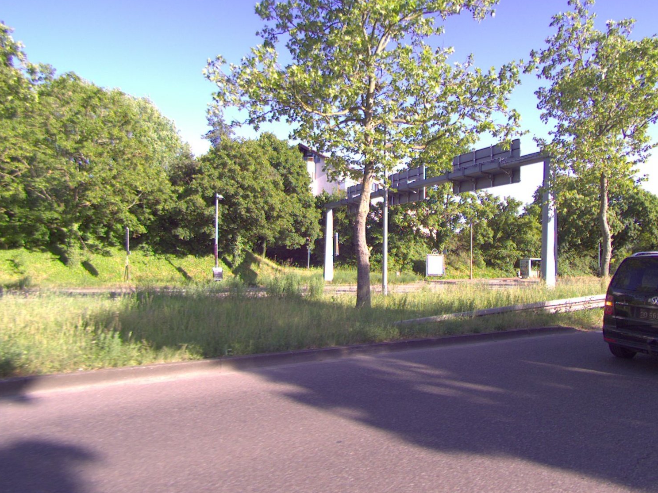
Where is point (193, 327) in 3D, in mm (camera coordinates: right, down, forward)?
(-2242, 1297, 7223)

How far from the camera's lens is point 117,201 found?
27.5 metres

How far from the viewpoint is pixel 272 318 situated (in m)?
7.35

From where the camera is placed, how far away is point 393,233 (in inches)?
1819

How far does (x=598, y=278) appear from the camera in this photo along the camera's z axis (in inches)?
225

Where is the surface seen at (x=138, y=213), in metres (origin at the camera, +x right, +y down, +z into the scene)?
(-14.48, -2.41, 33.49)

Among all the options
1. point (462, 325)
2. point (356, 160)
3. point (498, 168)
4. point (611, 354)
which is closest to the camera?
point (611, 354)

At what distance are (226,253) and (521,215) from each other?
37159mm

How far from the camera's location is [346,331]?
6.88 meters

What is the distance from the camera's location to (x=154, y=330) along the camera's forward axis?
6.98m

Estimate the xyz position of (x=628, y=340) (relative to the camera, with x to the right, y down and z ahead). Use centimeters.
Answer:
(374, 113, 534)

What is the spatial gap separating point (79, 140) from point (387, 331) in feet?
87.2

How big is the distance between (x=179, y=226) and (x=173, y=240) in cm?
378

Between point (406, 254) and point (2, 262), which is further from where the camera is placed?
point (406, 254)

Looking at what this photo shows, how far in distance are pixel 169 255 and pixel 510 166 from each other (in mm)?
24801

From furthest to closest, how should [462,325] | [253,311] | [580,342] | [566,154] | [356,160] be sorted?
[566,154]
[356,160]
[253,311]
[462,325]
[580,342]

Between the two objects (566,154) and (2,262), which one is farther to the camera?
(2,262)

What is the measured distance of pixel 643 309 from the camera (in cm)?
527

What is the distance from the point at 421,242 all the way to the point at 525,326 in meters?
38.7

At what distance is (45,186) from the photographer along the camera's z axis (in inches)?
1179

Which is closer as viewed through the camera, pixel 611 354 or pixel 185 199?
pixel 611 354

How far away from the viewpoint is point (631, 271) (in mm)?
5419

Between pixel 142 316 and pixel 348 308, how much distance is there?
4.74m
